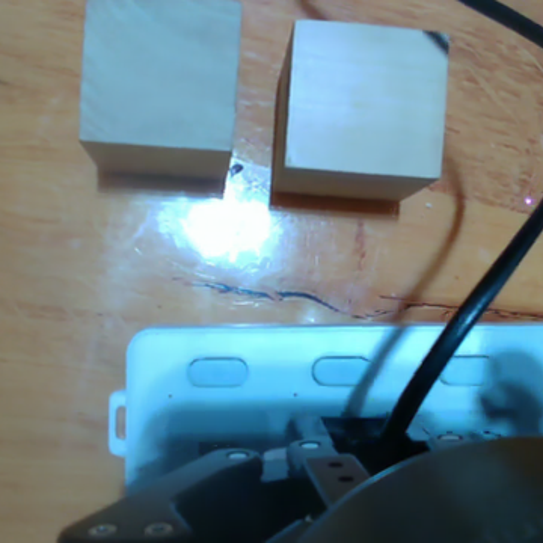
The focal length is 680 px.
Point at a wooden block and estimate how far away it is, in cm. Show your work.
Location: (160, 58)
Endpoints: (82, 81), (236, 90)
Size in the image = √((236 − 82)² + (90 − 81)²) = 154 px
Actual size ≈ 4.8 cm
Distance from the camera = focal length × actual size / size in the image = 680 × 4.8 / 154 = 21.2 cm
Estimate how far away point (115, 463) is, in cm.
25.5
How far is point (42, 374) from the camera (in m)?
0.256
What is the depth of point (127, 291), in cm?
25.9
